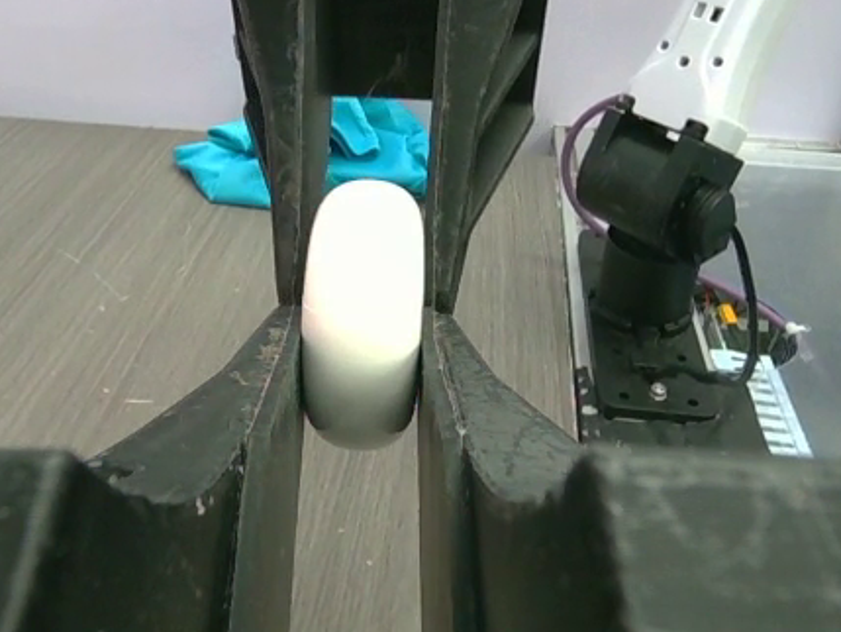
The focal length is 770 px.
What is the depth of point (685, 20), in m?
0.440
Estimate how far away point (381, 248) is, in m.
0.129
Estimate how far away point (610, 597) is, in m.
0.036
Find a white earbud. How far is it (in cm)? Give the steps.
Pixel: (367, 246)
Opposite edges: (354, 448), (370, 182)
Span in pixels = √((370 - 354)² + (448 - 182)²) = 266 px
Actual span ≈ 4.7 cm
Depth = focal length · actual span / span in pixels = 770 · 4.7 / 266 = 13.6 cm
